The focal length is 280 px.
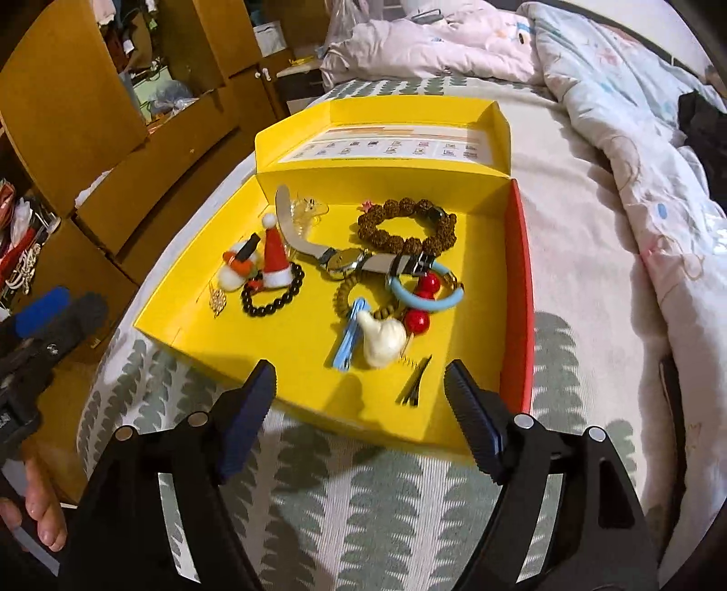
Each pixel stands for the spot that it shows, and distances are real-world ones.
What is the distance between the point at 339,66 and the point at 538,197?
0.82 metres

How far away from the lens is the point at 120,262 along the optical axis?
70.1 cm

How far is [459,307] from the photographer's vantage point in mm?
216

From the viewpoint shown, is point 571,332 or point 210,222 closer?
point 571,332

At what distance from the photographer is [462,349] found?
0.19 meters

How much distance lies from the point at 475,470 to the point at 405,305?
0.444 ft

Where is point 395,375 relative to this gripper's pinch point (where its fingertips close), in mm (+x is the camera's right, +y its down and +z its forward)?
(25, 22, 64)

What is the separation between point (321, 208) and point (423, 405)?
8.98 inches

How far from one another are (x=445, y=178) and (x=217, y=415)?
28.3 cm

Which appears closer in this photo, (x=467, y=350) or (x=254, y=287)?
(x=467, y=350)

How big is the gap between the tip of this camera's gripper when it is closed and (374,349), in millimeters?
48

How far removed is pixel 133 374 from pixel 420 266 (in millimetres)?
345

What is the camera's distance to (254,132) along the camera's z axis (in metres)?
1.15

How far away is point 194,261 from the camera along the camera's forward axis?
282 mm

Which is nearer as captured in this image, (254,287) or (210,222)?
(254,287)

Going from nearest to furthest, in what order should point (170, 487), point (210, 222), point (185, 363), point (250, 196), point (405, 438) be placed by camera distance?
1. point (405, 438)
2. point (170, 487)
3. point (185, 363)
4. point (210, 222)
5. point (250, 196)

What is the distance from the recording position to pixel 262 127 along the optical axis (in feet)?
4.33

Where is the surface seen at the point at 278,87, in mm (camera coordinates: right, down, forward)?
(-466, -1186, 1255)

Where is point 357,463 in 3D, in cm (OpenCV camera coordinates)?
(-0.1, 11.5, 16.7)

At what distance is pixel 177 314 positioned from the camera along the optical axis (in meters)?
0.27

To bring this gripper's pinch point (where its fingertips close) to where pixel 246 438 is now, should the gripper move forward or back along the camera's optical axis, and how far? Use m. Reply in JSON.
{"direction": "back", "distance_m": 0.052}

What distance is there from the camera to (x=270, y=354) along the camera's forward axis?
22.5 cm

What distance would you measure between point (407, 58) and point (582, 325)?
774 mm

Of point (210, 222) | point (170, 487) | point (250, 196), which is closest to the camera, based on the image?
point (170, 487)

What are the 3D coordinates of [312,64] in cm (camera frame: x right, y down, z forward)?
(-24.6, -120.9, 111.6)

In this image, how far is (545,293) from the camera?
0.699 feet

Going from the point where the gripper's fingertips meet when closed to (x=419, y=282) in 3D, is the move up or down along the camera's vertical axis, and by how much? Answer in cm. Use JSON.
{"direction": "up", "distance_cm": 4.5}
